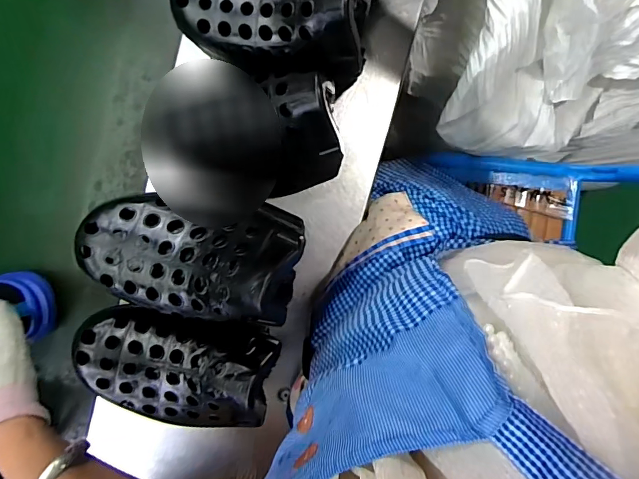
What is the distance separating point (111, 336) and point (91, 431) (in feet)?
0.912

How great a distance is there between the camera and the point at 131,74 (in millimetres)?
490

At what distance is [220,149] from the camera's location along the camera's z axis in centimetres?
41.7

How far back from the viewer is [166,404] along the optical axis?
1.038 feet

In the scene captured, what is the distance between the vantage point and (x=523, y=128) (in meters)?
0.560

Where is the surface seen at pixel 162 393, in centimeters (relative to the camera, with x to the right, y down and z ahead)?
(-11.3, 11.1, 31.3)

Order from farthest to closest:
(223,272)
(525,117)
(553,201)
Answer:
(553,201)
(525,117)
(223,272)

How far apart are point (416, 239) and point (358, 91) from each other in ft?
0.574

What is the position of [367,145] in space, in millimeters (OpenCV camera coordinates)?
(52, -102, 470)

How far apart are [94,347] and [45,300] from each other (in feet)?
0.733

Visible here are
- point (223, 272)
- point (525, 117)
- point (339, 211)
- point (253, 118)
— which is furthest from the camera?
point (525, 117)

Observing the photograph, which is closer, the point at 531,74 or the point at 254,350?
the point at 254,350

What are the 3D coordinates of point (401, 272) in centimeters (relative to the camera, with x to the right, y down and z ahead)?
(7.8, 3.1, 41.0)

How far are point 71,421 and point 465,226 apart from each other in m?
0.510

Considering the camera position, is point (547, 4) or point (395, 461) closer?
point (395, 461)

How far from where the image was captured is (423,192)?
0.464 metres

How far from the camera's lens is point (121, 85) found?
0.492m

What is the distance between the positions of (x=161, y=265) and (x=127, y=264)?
0.072ft

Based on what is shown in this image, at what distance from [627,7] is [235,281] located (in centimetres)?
62.9

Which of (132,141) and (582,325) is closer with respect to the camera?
(582,325)

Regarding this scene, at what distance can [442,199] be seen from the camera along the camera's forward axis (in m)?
0.450

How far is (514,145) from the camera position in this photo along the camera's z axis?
569mm

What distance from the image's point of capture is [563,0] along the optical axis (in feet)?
1.660
